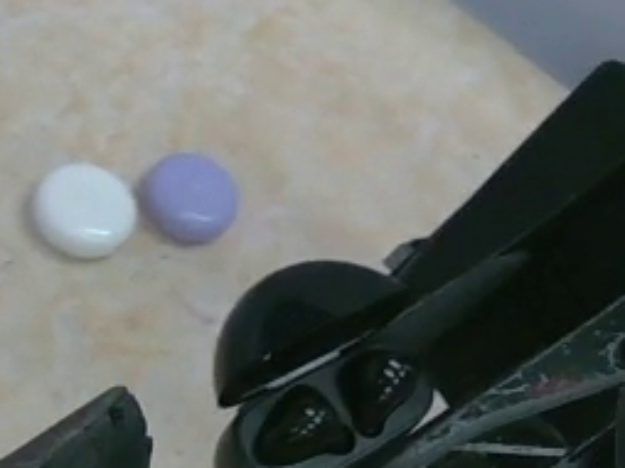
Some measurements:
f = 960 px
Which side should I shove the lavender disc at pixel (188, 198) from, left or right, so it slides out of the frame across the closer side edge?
right
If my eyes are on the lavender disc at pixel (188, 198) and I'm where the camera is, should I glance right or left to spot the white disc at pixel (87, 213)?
left
